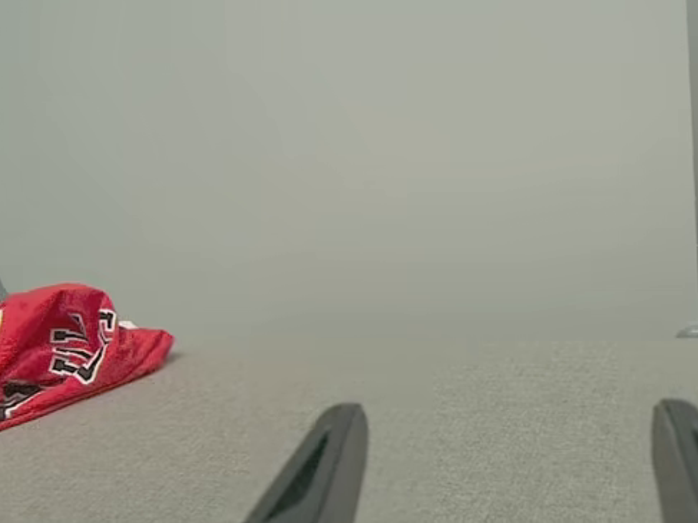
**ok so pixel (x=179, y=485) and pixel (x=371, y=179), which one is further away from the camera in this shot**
Pixel (x=371, y=179).

